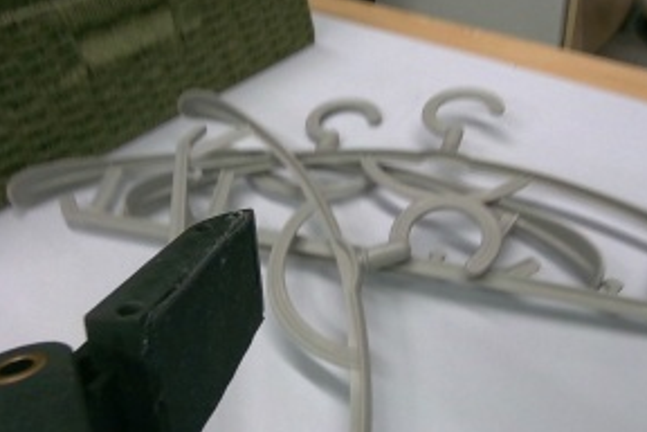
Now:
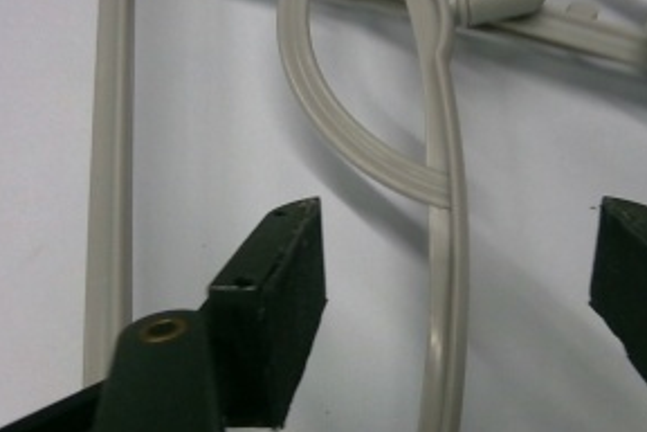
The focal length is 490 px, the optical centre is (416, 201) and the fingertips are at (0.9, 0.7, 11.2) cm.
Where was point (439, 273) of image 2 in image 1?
[358, 409]
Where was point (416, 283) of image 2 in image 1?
[345, 419]
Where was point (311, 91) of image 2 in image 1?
[284, 311]
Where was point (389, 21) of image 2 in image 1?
[332, 270]
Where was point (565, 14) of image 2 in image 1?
[426, 258]
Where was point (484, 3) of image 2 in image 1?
[376, 258]
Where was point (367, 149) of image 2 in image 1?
[316, 342]
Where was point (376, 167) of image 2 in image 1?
[320, 350]
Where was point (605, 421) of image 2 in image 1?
out of view
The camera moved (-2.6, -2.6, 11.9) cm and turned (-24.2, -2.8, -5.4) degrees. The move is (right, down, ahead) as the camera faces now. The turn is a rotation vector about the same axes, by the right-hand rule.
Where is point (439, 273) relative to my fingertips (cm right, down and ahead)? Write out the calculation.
Same point in image 1: (358, 409)
Lens distortion: small
Corrected for the turn = (358, 409) rotated by (24.2, 2.8, 5.4) degrees = (378, 186)
Disparity in y = 186 - 273 = -87 px
Pixels from centre = 186 - 201 = -15 px
Depth = (focal length * move down - pixels from centre * move ahead) / disparity = (490 * (-2.6) - (-15) * 11.9) / (-87) = (-1274 - (-178.5)) / (-87) = -1095.5 / (-87) = 12.6 cm
Right of the camera = (x - centre x) * depth / focal length = (439 - 416) * 12.6 / 490 = 0.6 cm
Down from the camera = (y - centre y) * depth / focal length = (273 - 201) * 12.6 / 490 = 1.9 cm
From the fingertips = (right, down, depth) - fingertips = (0.6, 1.9, 12.6) - (0.9, 0.7, 11.2) = (-0.3, 1.2, 1.4) cm
Is that point where the fingertips would close? maybe
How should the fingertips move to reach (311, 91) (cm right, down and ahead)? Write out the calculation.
Same point in image 1: (284, 311)
Lens distortion: small
Corrected for the turn = (284, 311) rotated by (24.2, 2.8, 5.4) degrees = (310, 89)
Disparity in y = 89 - 91 = -2 px, too small to triangulate
Depth by eye ~ 14.3 cm
Right of the camera = (x - centre x) * depth / focal length = (311 - 416) * 14.3 / 490 = -3.1 cm
Down from the camera = (y - centre y) * depth / focal length = (91 - 201) * 14.3 / 490 = -3.2 cm
From the fingertips = (right, down, depth) - fingertips = (-3.1, -3.2, 14.3) - (0.9, 0.7, 11.2) = (-4.0, -3.9, 3.1) cm
Is that point where the fingertips would close? no
